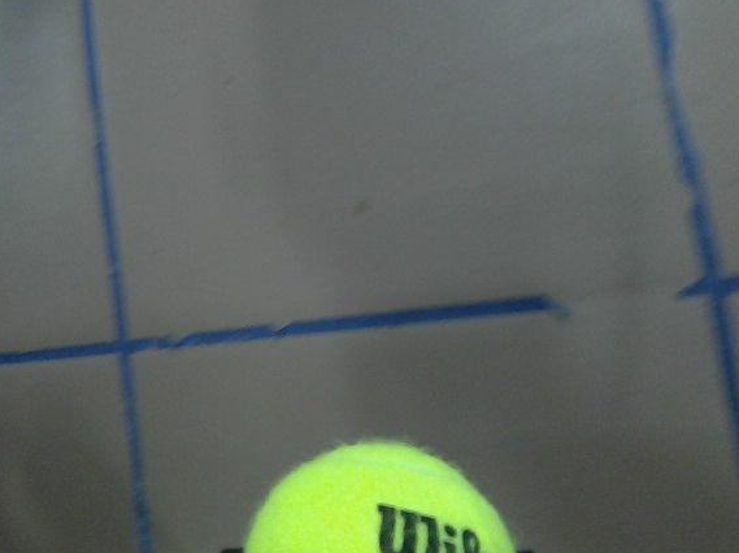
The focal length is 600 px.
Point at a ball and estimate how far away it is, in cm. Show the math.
Location: (379, 501)
Edges: (263, 503), (488, 503)
Span in pixels = 488 − 263 = 225 px
True span ≈ 5.5 cm
Depth = focal length × true span / span in pixels = 600 × 5.5 / 225 = 14.7 cm
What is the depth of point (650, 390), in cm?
34.2
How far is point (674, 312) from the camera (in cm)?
34.0
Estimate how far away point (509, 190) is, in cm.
37.2
